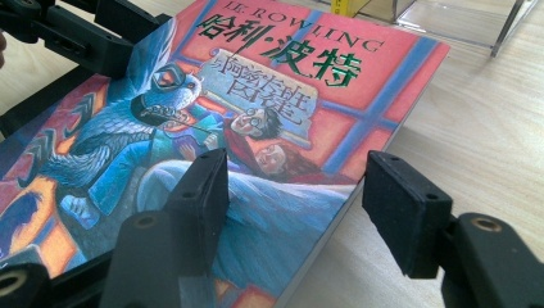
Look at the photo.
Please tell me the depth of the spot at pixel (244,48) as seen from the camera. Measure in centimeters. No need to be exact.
16 centimeters.
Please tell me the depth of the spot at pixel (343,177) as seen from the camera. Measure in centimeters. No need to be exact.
9 centimeters.
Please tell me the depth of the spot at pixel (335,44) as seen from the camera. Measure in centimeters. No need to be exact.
15 centimeters.
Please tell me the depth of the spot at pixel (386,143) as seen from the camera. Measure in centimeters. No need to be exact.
10 centimeters.
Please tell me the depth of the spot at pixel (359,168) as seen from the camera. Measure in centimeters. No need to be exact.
10 centimeters.
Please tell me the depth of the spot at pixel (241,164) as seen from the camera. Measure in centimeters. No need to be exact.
10 centimeters.
